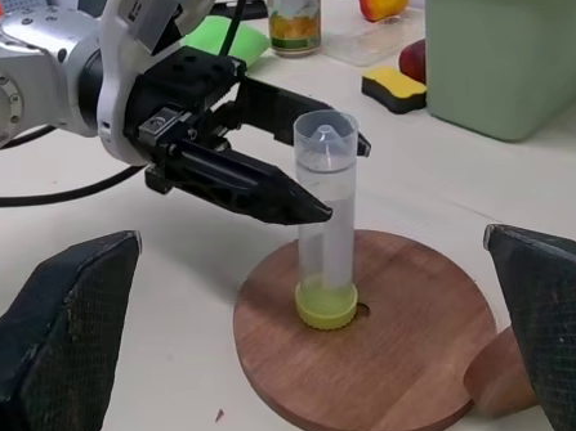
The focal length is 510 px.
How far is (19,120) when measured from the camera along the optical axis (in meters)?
0.25

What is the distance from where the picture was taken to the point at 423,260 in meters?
0.32

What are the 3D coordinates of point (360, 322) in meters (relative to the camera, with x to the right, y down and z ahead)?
(0.039, 0.058, 0.283)

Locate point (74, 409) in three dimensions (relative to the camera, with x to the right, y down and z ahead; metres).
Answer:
(-0.030, 0.027, 0.069)

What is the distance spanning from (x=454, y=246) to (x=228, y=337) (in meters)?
0.16

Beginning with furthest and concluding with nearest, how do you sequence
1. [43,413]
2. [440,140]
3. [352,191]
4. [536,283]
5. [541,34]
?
1. [440,140]
2. [541,34]
3. [352,191]
4. [536,283]
5. [43,413]

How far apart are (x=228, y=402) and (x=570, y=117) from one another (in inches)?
15.53

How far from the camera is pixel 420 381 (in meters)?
0.25

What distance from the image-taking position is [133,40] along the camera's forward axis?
20.7 cm

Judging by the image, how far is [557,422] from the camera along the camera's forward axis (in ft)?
0.27

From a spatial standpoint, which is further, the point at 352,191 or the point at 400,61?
the point at 400,61

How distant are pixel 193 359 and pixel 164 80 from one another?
0.15 meters

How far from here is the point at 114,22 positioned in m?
0.20

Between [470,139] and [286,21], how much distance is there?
0.27 metres

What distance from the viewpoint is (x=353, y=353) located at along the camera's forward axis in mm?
268

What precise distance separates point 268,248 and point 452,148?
0.20m

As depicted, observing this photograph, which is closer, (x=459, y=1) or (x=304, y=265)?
(x=304, y=265)

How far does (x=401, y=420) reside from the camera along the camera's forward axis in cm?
24.0

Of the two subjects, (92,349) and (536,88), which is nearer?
(92,349)

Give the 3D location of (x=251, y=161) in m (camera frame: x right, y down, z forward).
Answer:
(-0.016, -0.023, 0.219)

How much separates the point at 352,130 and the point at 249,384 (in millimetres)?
142

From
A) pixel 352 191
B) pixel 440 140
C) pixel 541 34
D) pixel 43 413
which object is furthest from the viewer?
pixel 440 140

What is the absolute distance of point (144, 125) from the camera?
223 millimetres
